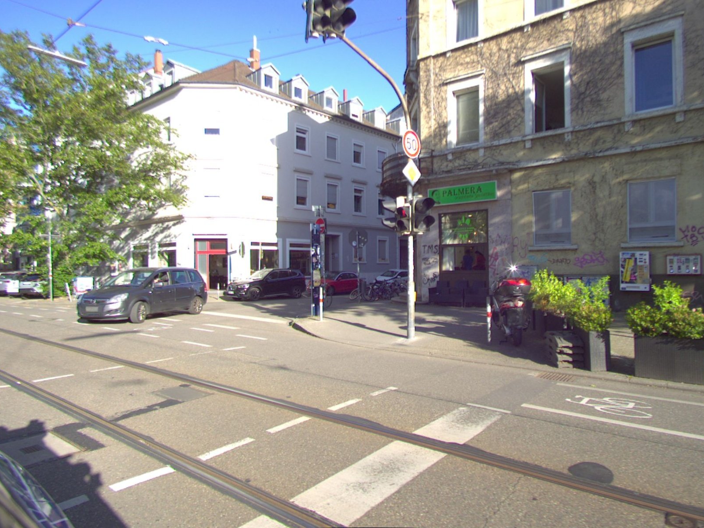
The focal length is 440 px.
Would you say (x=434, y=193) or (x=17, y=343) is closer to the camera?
(x=17, y=343)

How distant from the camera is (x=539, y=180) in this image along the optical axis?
13155 millimetres

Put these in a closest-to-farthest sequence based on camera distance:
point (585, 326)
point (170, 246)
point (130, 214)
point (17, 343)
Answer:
point (585, 326)
point (17, 343)
point (130, 214)
point (170, 246)

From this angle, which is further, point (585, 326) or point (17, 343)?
point (17, 343)

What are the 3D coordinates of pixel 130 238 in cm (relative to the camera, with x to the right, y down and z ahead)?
(-1507, -171, 3065)

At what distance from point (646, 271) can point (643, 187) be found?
2.24m

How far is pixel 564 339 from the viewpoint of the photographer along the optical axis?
269 inches

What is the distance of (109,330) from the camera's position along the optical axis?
37.8ft

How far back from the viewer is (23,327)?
12590 millimetres

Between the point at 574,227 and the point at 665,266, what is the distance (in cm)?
248

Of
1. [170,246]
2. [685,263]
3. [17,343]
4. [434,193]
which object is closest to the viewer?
[17,343]

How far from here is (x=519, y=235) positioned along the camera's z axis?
1356cm

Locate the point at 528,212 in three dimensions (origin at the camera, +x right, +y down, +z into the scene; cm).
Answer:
(549, -156, 1339)

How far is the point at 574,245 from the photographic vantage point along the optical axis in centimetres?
1249

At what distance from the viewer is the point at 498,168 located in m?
13.7

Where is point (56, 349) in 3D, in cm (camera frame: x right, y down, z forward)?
(-575, 161, 885)

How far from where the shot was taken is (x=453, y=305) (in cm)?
1465

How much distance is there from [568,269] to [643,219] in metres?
2.31

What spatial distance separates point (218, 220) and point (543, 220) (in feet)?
62.3

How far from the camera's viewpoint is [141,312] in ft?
43.1

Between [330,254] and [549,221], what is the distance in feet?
68.9

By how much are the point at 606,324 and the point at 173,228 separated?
25.4 meters

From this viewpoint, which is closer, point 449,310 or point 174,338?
point 174,338
